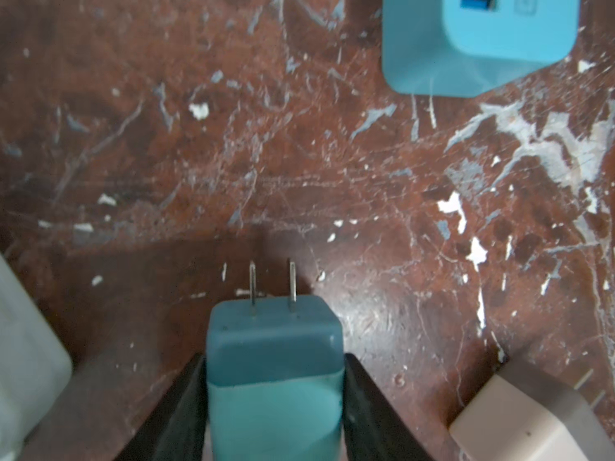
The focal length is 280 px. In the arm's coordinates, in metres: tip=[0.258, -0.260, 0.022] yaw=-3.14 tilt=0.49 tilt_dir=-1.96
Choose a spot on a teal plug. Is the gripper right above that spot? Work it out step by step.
Teal plug: at (274, 351)
Where the gripper would land: (274, 368)
Offset right in the image ≈ -0.003 m
Offset up in the image ≈ 0.014 m
Image right, in the arm's axes = (cos(yaw), sin(yaw)) = (cos(-3.14), sin(-3.14)) = (-1.000, -0.002)
Image up, in the arm's axes = (-sin(yaw), cos(yaw)) = (0.002, -1.000)
Move = offset right × image right + offset up × image up = -0.003 × (-1.000, -0.002) + 0.014 × (0.002, -1.000) = (0.003, -0.014) m
Goal = tip + move = (0.258, -0.260) + (0.003, -0.014) = (0.261, -0.274) m
Distance to move = √(0.003² + (-0.014)²) = 0.014 m
Lined up (within 0.02 m)? 0.014 < 0.02, so yes
